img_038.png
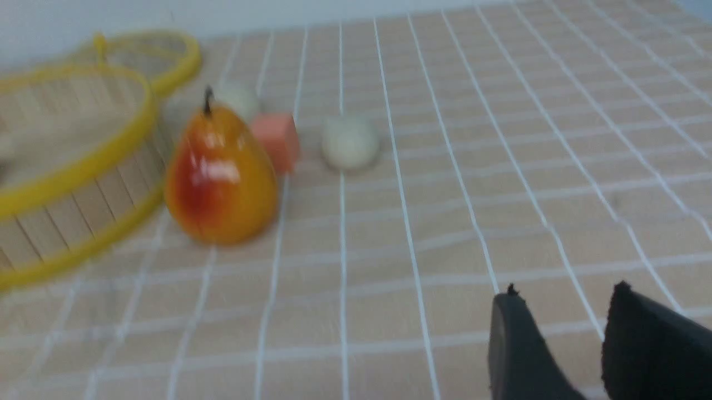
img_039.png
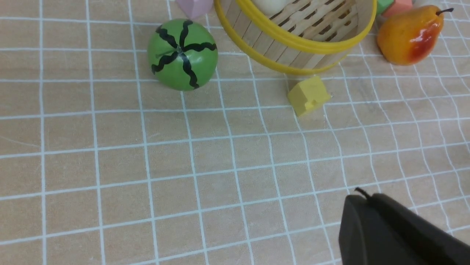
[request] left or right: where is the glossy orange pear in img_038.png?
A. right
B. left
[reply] B. left
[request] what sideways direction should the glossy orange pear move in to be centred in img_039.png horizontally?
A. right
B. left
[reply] B. left
